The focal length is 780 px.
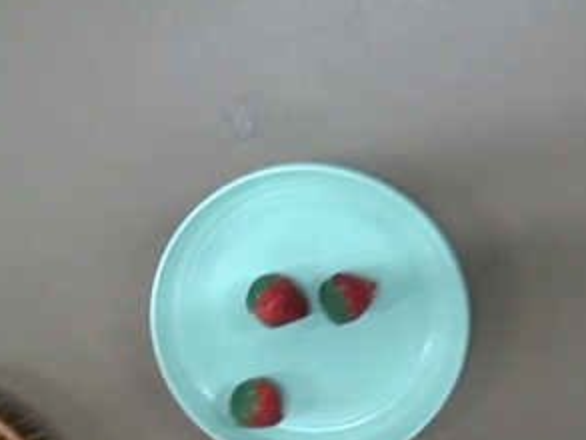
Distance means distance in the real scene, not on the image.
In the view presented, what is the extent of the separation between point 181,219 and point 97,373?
0.123m

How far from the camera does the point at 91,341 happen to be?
529 millimetres

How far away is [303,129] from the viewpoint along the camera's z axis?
0.485 metres

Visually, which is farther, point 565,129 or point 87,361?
point 87,361

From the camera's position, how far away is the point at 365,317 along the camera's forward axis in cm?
49.6

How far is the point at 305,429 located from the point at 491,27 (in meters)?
0.280

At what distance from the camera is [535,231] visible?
48.1 centimetres

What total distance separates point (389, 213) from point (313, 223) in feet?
0.159

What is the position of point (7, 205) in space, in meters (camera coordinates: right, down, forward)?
(-0.188, -0.010, 0.517)

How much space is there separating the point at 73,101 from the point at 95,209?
2.80 inches

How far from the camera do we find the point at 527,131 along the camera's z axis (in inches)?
18.50

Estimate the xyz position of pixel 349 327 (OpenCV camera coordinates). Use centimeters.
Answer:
(3.6, 6.8, 49.8)

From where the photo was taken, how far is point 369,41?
470mm

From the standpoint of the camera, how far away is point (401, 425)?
0.496m

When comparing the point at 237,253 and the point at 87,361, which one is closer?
the point at 237,253

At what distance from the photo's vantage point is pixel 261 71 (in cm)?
48.1

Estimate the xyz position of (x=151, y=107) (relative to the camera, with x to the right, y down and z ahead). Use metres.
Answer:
(-0.090, -0.072, 0.493)

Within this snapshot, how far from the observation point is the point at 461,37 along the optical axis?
1.520 feet

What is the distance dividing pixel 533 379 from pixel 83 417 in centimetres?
30.2

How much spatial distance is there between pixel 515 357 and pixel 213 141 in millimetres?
238

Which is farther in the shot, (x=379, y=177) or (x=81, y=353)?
(x=81, y=353)
